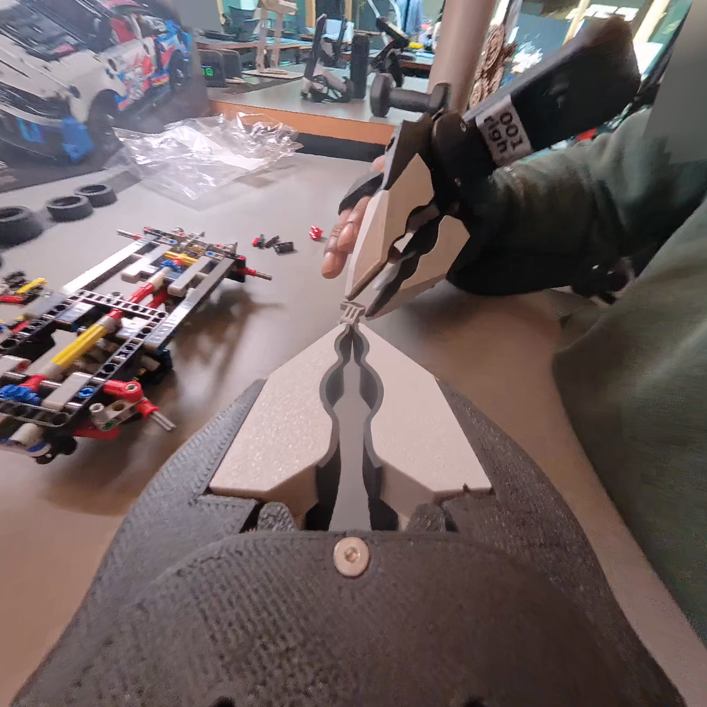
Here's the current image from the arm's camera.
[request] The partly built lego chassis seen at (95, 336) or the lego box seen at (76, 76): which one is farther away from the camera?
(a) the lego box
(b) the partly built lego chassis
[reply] a
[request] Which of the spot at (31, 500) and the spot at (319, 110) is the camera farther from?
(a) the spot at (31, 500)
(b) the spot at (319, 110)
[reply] b
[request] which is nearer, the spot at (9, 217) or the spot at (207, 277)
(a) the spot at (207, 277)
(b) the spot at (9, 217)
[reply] a
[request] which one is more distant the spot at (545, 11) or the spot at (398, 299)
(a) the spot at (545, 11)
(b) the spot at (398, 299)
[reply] a
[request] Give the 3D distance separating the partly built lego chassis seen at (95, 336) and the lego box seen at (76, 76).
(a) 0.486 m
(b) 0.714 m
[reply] a
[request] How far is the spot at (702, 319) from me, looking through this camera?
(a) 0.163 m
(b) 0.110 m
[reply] a
